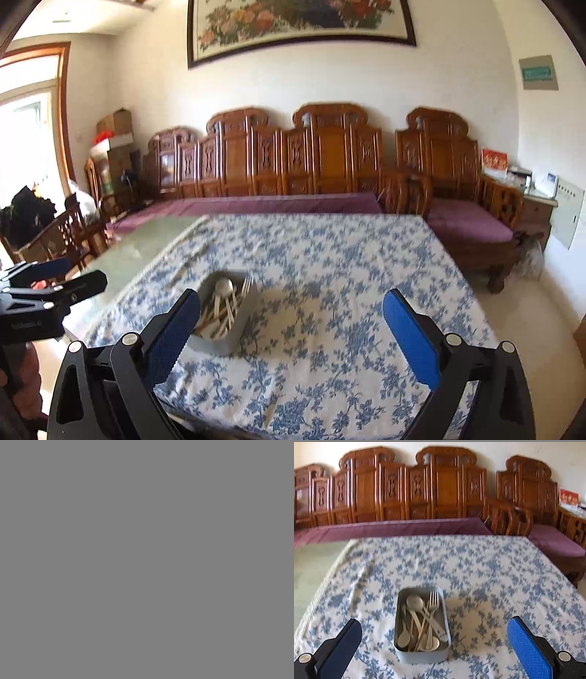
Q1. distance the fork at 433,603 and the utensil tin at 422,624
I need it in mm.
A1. 80 mm.

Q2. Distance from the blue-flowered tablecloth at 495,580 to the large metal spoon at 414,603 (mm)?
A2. 307 mm.

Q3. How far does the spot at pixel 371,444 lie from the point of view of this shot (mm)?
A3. 1276 mm.

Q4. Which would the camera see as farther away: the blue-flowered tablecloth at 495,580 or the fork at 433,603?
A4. The blue-flowered tablecloth.

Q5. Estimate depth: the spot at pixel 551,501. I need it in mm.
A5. 1523 mm.

